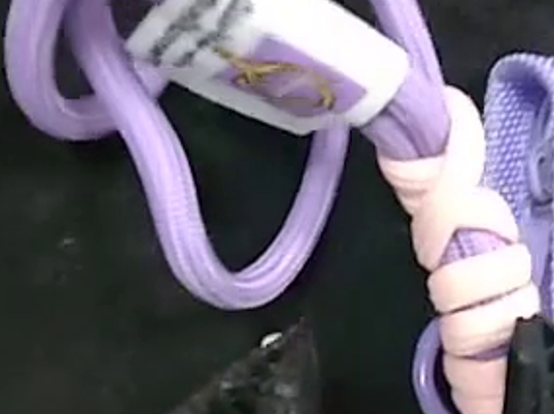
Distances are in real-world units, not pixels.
| straight-line distance the point at (500, 22) to the point at (51, 296) | 88 millimetres. |
| the point at (360, 296) depth estimate | 153 millimetres. |
| distance between the point at (393, 387) and the point at (360, 296) | 18 millimetres. |
| the point at (500, 22)/the point at (496, 148) closer to camera | The point at (496, 148). |
